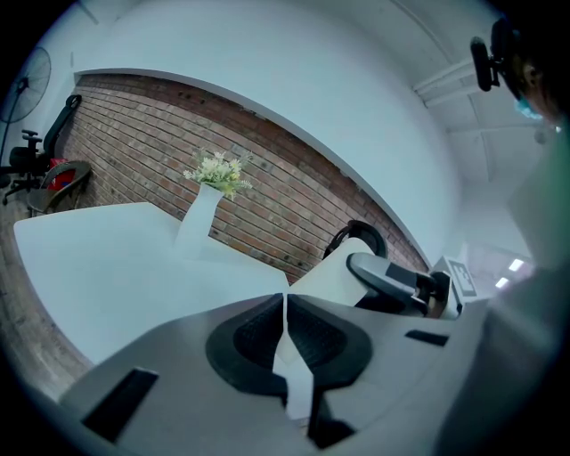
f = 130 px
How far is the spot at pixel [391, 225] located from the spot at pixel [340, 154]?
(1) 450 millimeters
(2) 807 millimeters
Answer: 2
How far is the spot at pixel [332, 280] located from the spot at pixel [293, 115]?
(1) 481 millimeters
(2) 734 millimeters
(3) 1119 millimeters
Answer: 2
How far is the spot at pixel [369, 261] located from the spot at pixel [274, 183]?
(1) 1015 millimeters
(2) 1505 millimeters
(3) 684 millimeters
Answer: 3
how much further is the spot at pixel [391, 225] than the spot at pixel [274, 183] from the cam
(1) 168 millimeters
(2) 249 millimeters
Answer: 2
